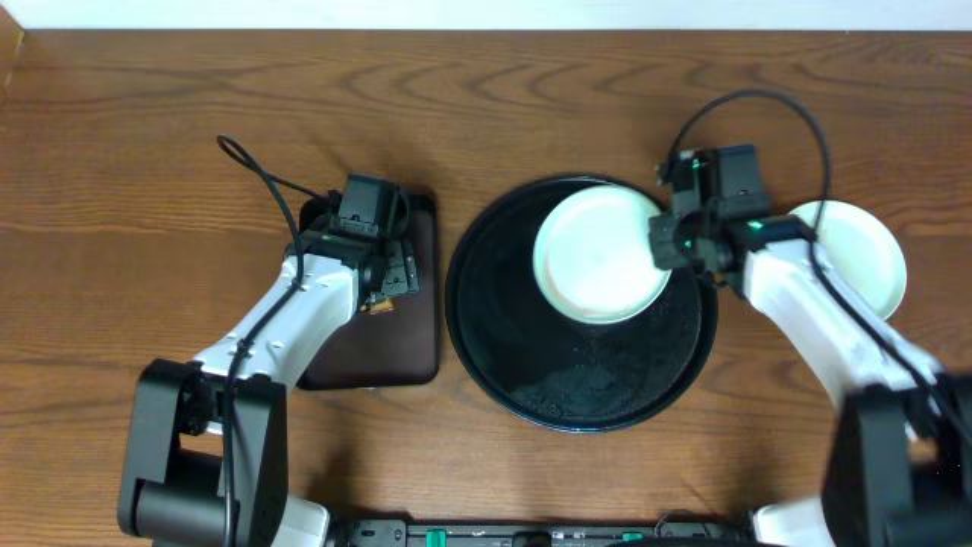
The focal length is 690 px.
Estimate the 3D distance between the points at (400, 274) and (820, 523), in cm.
49.8
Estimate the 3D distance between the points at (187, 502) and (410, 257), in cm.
44.1
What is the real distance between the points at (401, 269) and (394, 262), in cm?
1.3
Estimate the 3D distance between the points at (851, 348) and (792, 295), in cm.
7.7
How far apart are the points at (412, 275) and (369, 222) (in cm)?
16.0
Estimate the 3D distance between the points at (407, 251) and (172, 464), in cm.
43.1
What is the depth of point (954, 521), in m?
0.442
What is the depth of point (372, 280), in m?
0.660
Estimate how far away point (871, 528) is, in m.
0.439
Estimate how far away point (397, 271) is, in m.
0.822
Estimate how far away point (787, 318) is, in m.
0.566
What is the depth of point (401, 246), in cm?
82.2
